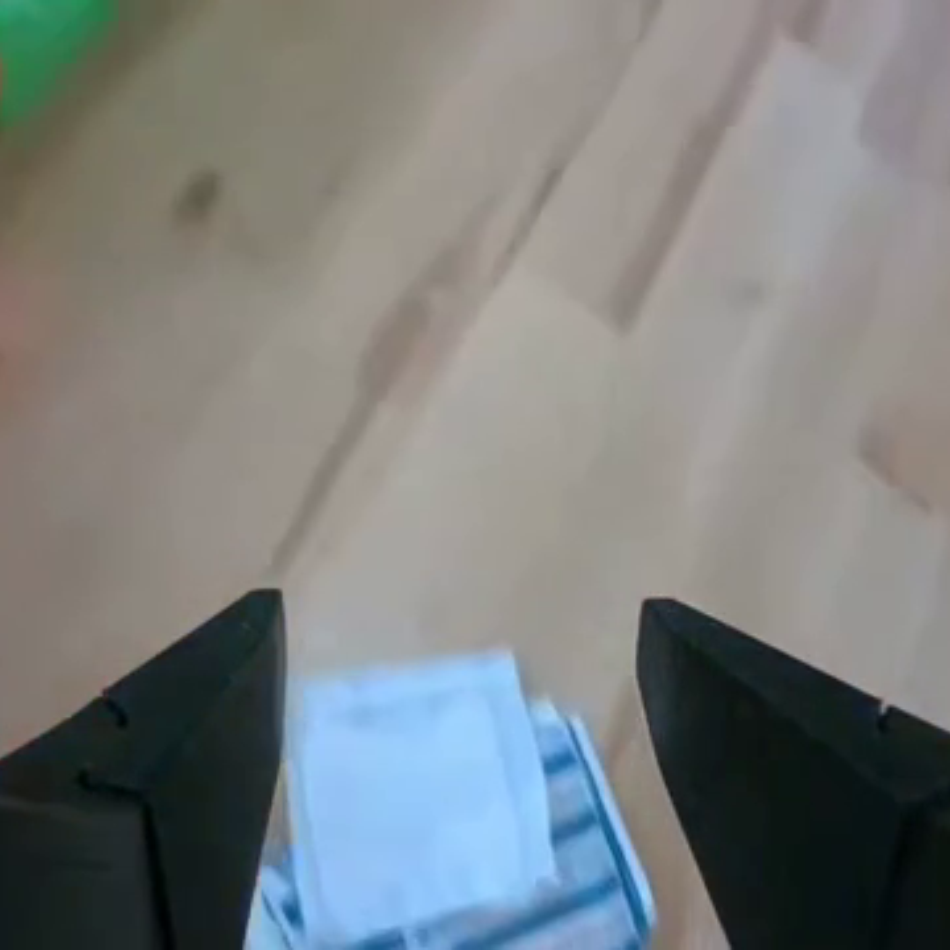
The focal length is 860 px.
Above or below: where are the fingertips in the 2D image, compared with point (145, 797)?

Above.

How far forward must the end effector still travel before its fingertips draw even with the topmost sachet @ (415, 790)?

9.5 cm.

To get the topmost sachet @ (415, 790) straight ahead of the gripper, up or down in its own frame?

Down.

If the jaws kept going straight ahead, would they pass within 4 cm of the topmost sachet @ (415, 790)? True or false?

False.

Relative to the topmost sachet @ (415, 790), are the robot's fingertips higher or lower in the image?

Higher.

